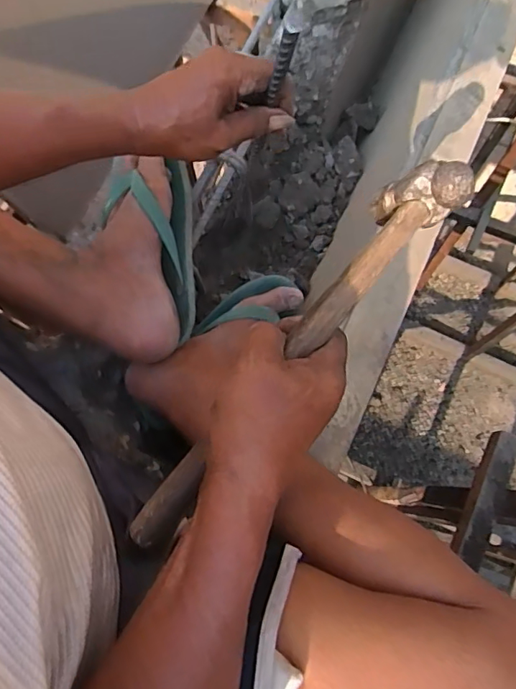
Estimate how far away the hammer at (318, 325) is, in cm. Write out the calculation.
Edges: (462, 161), (130, 528)
Actual size across the line of sight ≈ 33.9 cm
Apparent size = √((462 - 130)² + (528 - 161)²) = 495 px
Focal length ≈ 500 px
Depth = focal length × actual size / apparent size = 500 × 33.9 / 495 = 34.2 cm
